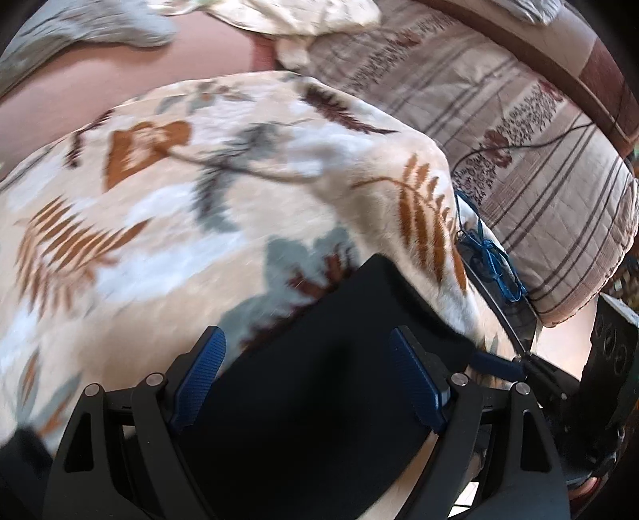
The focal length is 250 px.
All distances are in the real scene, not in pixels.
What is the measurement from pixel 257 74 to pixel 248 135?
0.287 metres

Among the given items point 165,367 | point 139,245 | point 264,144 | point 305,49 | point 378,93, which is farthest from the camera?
point 305,49

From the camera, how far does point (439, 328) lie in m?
0.156

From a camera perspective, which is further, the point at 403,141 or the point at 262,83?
the point at 262,83

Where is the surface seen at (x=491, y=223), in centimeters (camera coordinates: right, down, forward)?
(24.2, -4.9, 25.4)

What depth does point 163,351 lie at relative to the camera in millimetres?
128

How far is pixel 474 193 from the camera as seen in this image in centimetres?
26.5

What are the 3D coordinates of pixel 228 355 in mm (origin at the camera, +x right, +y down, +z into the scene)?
(-48, 58, 139)

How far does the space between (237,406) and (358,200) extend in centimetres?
17.7

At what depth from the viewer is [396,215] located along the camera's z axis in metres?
0.190

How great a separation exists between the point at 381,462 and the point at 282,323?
0.365ft

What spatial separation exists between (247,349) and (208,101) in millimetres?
352

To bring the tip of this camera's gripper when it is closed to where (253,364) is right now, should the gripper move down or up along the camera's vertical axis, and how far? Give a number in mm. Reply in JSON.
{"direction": "down", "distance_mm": 22}

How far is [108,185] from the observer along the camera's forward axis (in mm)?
185

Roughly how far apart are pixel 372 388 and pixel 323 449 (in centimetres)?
4.6

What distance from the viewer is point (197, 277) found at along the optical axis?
0.531ft

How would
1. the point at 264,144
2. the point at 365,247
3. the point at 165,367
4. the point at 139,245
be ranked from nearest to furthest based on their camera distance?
the point at 165,367, the point at 139,245, the point at 365,247, the point at 264,144

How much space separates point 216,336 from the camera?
0.106m

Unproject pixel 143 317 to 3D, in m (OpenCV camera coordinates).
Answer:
(-0.108, 0.037, 0.134)

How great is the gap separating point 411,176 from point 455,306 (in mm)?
117

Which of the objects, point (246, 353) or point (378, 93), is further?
point (378, 93)

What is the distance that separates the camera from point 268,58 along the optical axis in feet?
1.361

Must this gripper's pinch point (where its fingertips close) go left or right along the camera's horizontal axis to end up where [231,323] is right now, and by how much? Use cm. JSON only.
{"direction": "left", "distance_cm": 4.9}

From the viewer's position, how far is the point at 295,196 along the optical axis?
0.224m

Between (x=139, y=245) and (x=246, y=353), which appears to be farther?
(x=139, y=245)

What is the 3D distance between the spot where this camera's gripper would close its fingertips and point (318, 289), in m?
0.051

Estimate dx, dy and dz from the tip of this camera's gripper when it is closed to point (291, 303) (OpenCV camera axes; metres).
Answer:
(-0.010, -0.006, 0.038)
